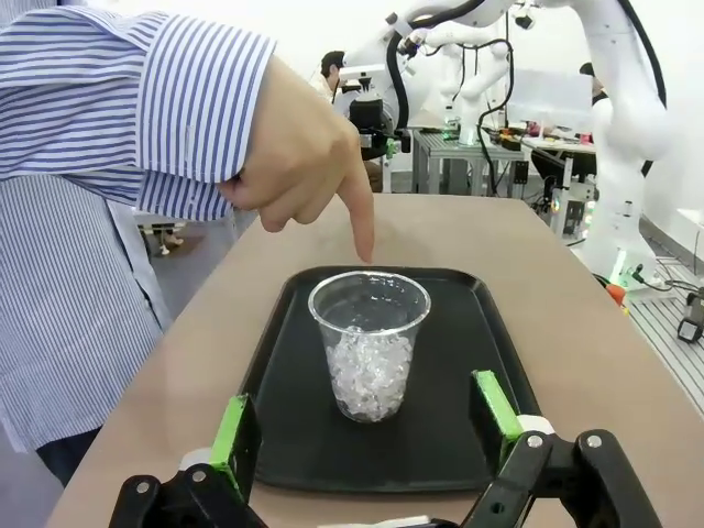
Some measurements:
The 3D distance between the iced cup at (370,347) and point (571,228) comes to two thousand eight hundred eighty-nine millimetres.
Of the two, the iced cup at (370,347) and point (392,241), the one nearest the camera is the iced cup at (370,347).
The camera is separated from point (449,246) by six hundred fifty-six millimetres.
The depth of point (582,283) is five hundred fifty millimetres.
